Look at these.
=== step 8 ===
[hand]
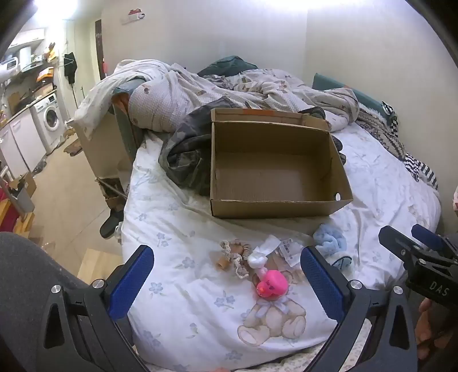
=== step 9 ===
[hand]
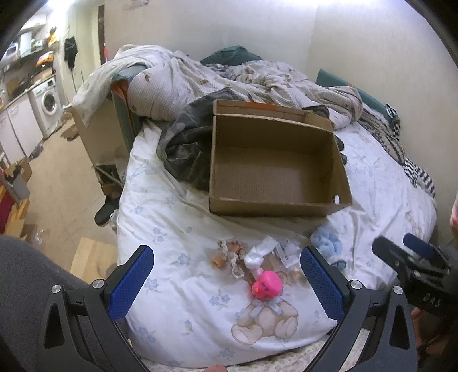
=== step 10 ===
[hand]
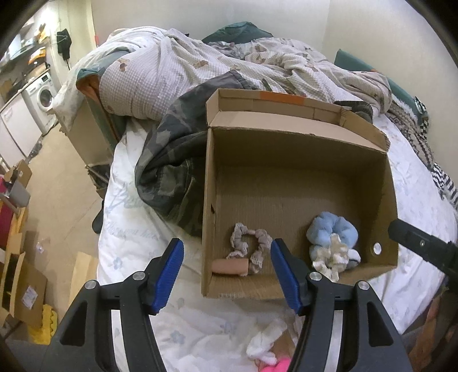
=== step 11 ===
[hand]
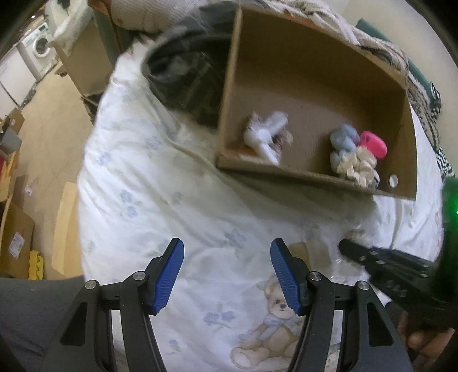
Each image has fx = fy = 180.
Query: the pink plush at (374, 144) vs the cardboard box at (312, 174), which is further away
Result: The pink plush is farther.
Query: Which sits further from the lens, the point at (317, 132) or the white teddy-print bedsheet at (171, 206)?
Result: The point at (317, 132), by depth.
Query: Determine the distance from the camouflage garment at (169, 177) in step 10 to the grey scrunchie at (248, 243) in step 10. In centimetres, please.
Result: ~15.9 centimeters
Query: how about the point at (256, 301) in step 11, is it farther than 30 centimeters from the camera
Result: no
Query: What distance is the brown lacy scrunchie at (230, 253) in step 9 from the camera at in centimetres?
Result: Around 28.9 centimeters.
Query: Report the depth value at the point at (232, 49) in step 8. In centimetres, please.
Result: 129.1 centimeters.
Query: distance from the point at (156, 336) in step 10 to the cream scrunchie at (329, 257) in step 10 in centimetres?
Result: Somewhere around 26.5 centimeters.
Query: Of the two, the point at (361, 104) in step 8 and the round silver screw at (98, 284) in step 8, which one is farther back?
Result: The more distant is the point at (361, 104) in step 8.
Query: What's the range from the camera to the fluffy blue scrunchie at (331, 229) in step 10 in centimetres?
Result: The fluffy blue scrunchie at (331, 229) in step 10 sits about 23.2 centimeters away.
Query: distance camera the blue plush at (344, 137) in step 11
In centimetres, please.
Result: It's 19.1 centimeters away.
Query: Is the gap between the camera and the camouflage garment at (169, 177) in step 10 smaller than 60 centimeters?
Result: yes
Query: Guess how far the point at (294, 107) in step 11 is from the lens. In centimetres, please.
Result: It's about 22.1 centimeters away.
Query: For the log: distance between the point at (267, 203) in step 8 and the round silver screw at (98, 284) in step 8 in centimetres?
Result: It's about 26.3 centimeters.
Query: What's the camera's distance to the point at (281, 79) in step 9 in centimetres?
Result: I'd estimate 60.3 centimeters.
